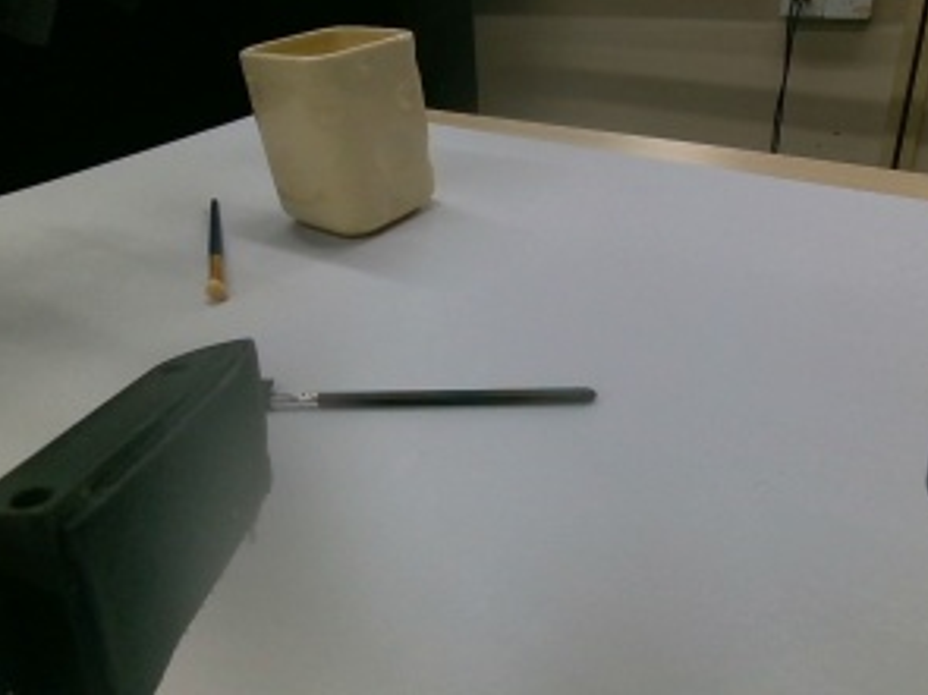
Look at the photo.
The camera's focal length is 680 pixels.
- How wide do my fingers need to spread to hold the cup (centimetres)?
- 10 centimetres.
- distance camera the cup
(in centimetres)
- 37 centimetres.
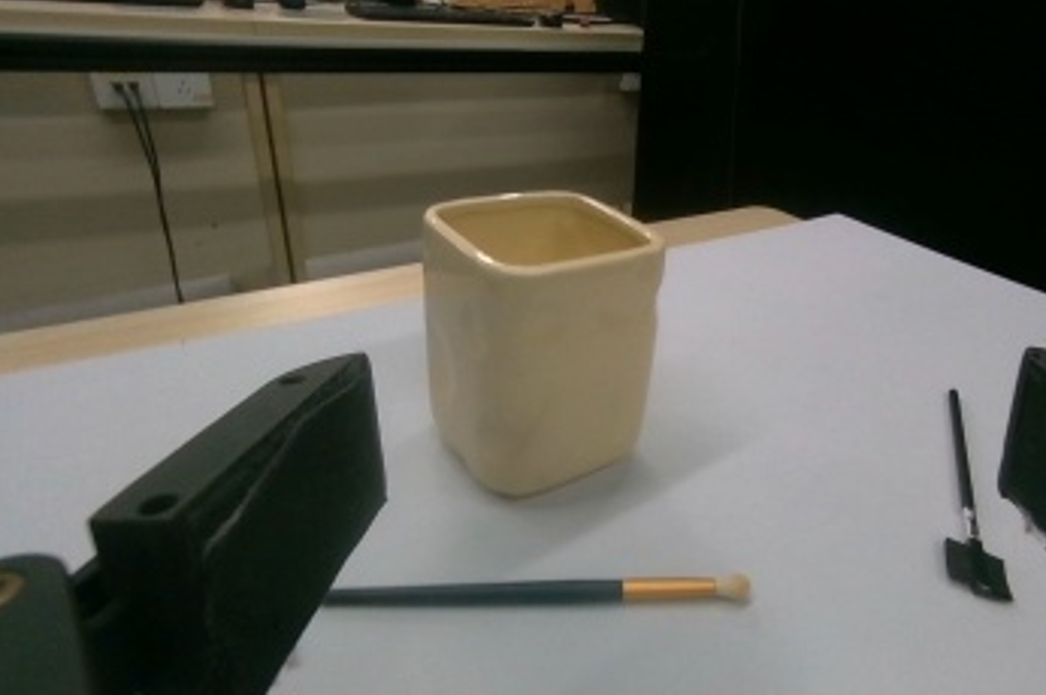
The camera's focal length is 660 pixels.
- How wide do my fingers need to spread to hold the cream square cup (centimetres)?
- 10 centimetres.
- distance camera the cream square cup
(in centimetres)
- 24 centimetres.
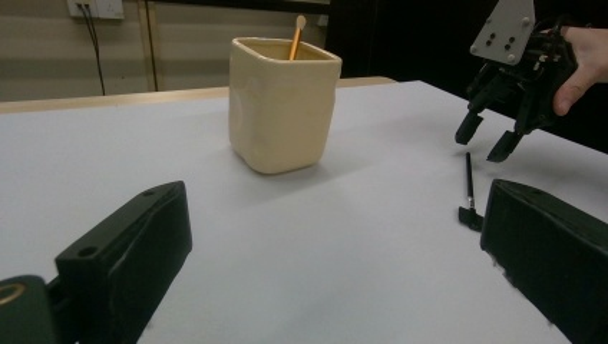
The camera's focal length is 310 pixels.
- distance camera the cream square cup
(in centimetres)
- 25 centimetres.
